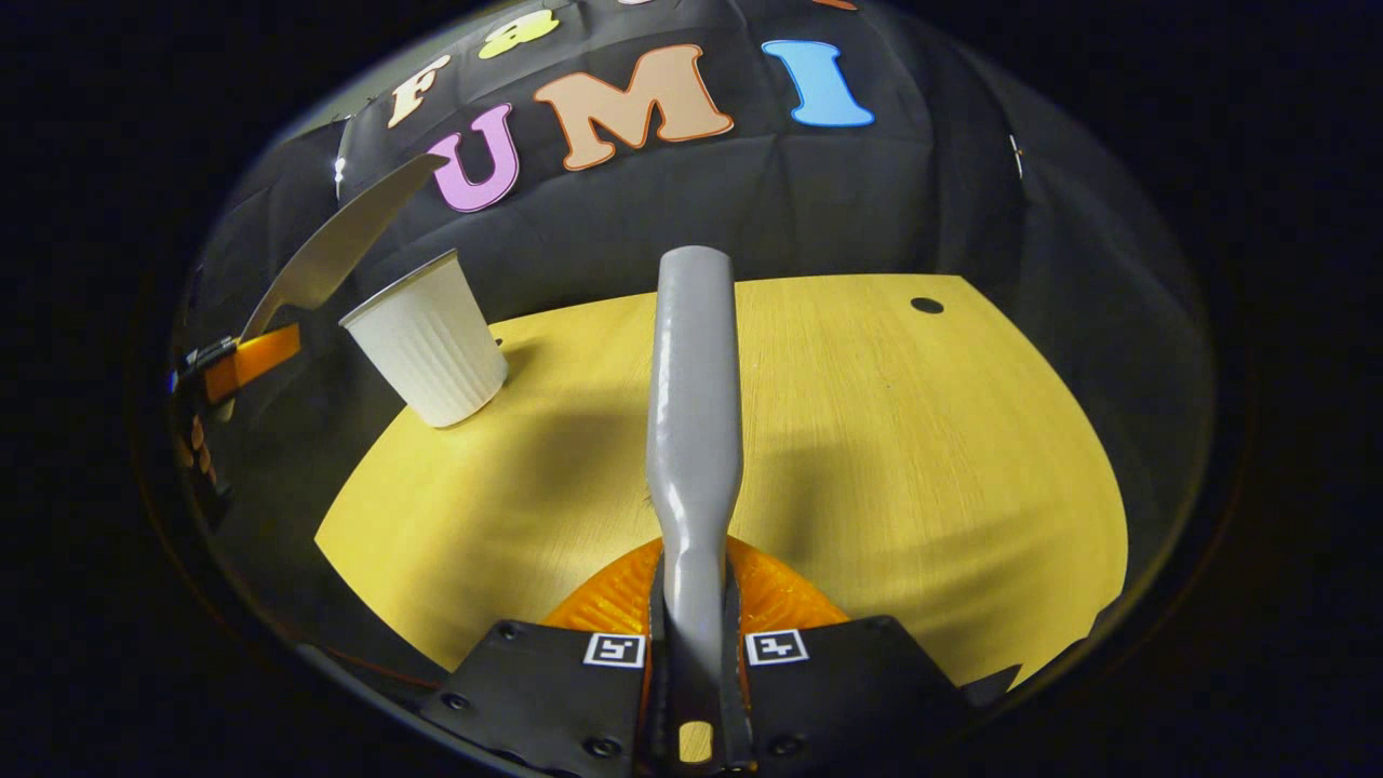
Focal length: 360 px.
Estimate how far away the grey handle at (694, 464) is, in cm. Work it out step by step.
Actual span ≈ 2.9 cm
Edges: (646, 464), (741, 464)
Apparent span = 741 - 646 = 95 px
Distance from the camera = focal length · actual span / apparent span = 360 · 2.9 / 95 = 11.0 cm
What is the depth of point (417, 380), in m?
0.342
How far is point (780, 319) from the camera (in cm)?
41.2
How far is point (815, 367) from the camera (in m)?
0.331
